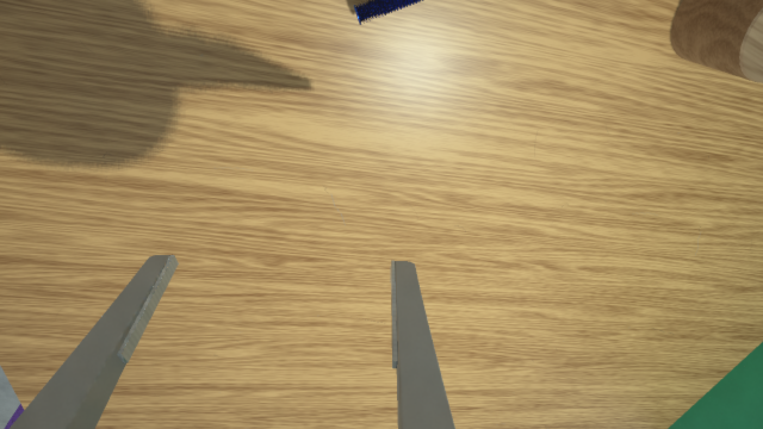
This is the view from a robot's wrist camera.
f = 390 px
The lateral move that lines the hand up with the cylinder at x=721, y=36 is 20.4 cm to the right.
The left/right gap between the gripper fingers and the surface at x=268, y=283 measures 5.2 cm to the left.
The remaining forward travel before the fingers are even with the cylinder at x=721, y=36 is 11.5 cm.
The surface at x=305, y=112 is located 11.9 cm from the end effector's fingertips.
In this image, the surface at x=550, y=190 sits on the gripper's right.
